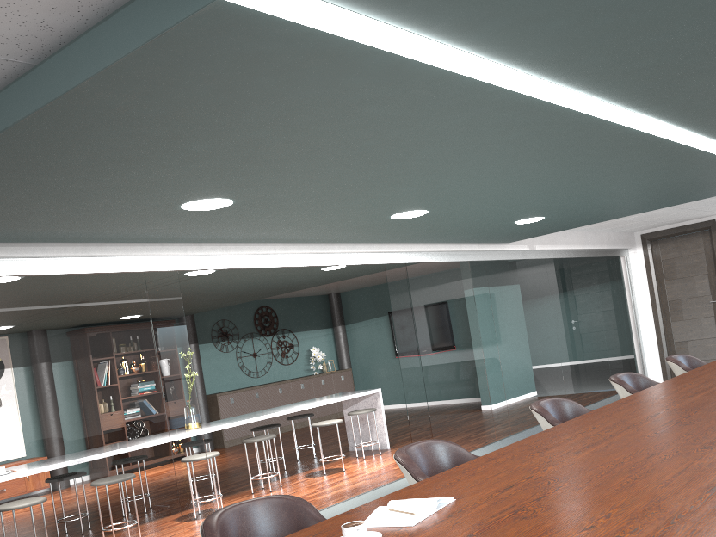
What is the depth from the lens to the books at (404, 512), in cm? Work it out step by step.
Opposite edges: (365, 524), (455, 499)
Physical size across the view ≈ 28.7 cm
Size in pixels = √((455 − 365)² + (524 − 499)²) = 93 px
Focal length ≈ 760 px
Distance from the camera = focal length × physical size / size in pixels = 760 × 28.7 / 93 = 234.5 cm
